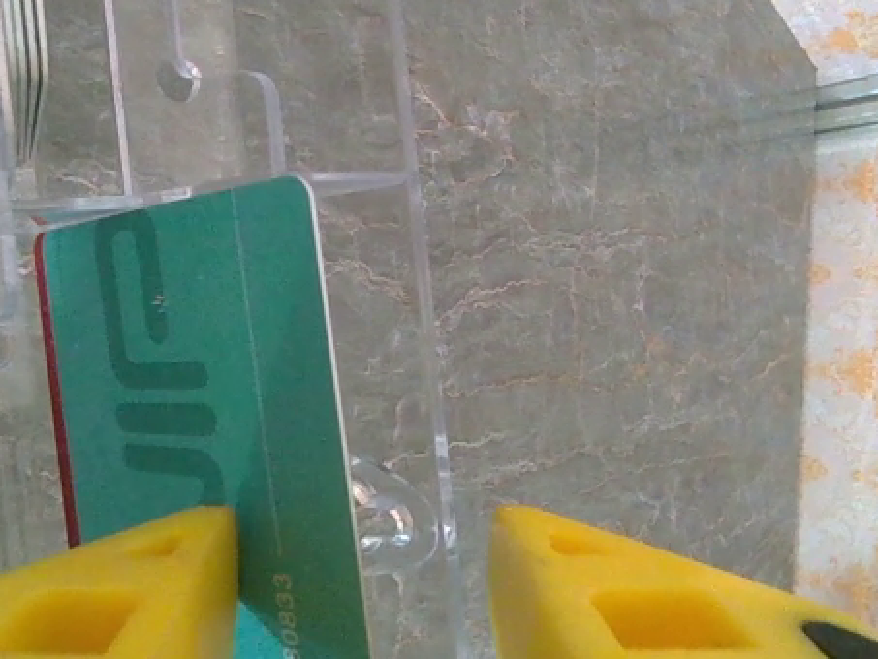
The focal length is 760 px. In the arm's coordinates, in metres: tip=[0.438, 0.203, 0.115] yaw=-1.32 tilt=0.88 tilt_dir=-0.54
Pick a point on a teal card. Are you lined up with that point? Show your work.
Teal card: pixel (212, 380)
Going straight down, the gripper lands at: (76, 456)
Offset right in the picture ≈ -0.017 m (measured in the arm's xy plane; from this camera angle, the point appears right of the landing spot)
Offset up in the picture ≈ 0.020 m
Picture right, in the arm's axes = (cos(yaw), sin(yaw)) = (cos(-1.32), sin(-1.32)) = (0.248, -0.969)
Picture up, in the arm's axes = (-sin(yaw), cos(yaw)) = (0.969, 0.248)
Move = offset right × picture right + offset up × picture up = -0.017 × (0.248, -0.969) + 0.020 × (0.969, 0.248) = (0.015, 0.021) m
Target = tip + move = (0.438, 0.203) + (0.015, 0.021) = (0.453, 0.224) m
Length of the move = √(0.015² + 0.021²) = 0.026 m
Lined up (within 0.02 m)? 0.026 ≥ 0.02, so no
